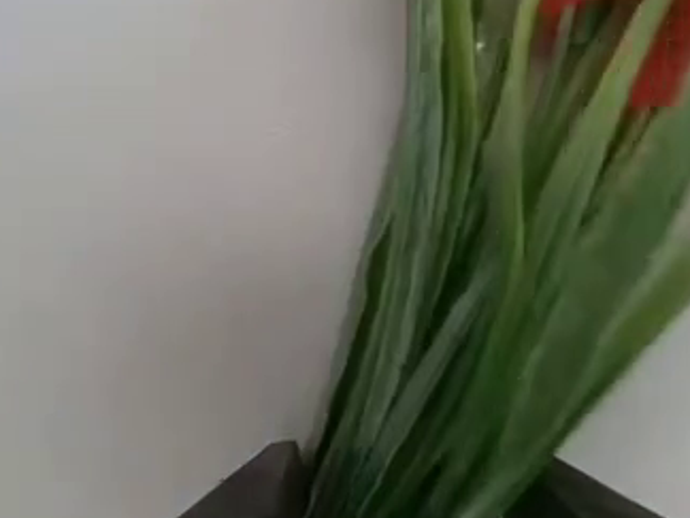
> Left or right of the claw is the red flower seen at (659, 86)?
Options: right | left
right
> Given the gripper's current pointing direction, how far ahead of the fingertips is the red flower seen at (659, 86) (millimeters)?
12 mm
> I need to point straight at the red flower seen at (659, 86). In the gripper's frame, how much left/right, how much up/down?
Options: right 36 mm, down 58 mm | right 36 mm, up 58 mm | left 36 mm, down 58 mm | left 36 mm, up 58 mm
right 36 mm, up 58 mm
